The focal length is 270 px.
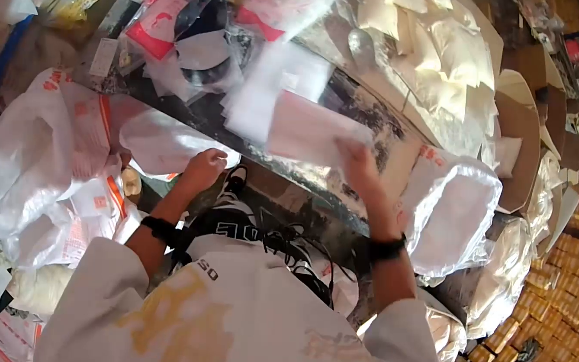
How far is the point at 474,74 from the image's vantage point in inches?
29.88

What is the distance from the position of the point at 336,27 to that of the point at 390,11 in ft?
0.663

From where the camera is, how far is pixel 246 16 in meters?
0.662

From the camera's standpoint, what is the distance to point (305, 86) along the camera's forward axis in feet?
2.450

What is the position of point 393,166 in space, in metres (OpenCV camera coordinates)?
(0.356, -0.049, 0.862)

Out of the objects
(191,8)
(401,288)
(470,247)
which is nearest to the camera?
(401,288)

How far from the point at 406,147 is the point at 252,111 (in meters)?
0.535

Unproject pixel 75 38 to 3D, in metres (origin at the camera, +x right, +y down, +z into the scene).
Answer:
(-0.706, -0.492, 0.586)

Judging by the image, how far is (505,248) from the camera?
102.0 centimetres

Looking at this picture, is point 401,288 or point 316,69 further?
point 316,69

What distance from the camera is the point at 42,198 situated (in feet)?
1.552

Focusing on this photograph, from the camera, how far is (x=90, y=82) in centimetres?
61.5

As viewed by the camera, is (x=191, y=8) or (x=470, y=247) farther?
(x=470, y=247)

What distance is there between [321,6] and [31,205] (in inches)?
39.26

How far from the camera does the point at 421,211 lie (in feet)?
2.297

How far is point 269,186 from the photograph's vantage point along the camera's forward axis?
1.496 meters

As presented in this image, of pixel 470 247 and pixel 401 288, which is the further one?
pixel 470 247

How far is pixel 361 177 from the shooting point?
0.473 meters

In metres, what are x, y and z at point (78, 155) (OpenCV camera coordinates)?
(-0.680, -0.085, 0.666)

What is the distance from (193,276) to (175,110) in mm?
558

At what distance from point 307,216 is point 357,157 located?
1102mm

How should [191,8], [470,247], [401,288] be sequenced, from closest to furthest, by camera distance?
[401,288] < [191,8] < [470,247]

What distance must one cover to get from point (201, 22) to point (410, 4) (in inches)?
26.37
